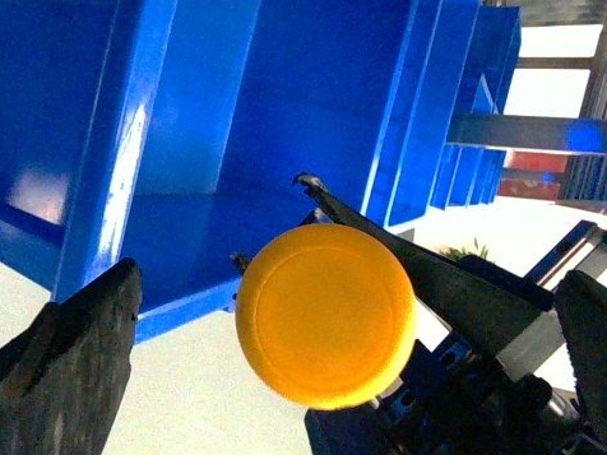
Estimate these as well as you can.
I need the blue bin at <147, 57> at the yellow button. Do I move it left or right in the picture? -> right
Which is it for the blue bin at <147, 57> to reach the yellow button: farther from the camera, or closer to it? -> closer
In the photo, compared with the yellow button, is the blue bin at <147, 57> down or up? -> up
